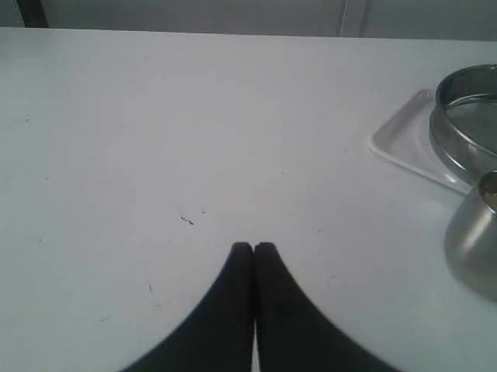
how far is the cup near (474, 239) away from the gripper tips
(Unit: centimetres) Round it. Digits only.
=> 22
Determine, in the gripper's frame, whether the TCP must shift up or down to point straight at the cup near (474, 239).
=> down
